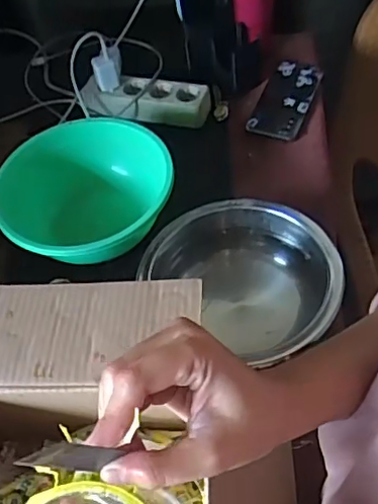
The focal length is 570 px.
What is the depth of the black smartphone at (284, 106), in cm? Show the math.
Opposite edges: (306, 63), (269, 138)
Actual size parallel to the image plane ≈ 12.9 cm
Apparent size = √((306 - 269)² + (138 - 63)²) = 84 px
Distance = focal length × actual size / apparent size = 570 × 12.9 / 84 = 87.5 cm
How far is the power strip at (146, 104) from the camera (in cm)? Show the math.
Opposite edges: (80, 93), (211, 108)
Actual size parallel to the image plane ≈ 20.8 cm
Apparent size = √((211 - 80)² + (108 - 93)²) = 132 px
Distance = focal length × actual size / apparent size = 570 × 20.8 / 132 = 89.8 cm
